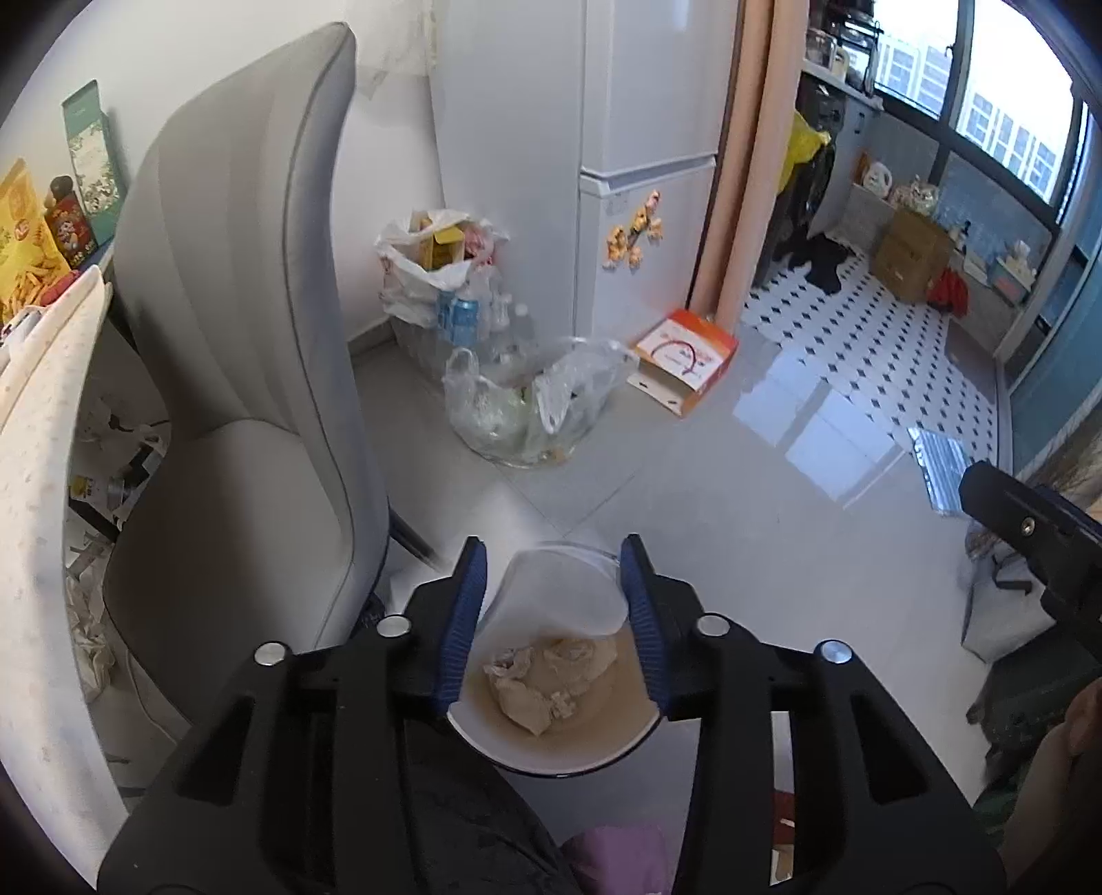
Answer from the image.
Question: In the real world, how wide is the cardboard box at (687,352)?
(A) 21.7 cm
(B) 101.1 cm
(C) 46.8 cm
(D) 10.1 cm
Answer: (A)

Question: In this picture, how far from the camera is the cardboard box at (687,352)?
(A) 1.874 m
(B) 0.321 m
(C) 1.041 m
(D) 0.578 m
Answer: (C)

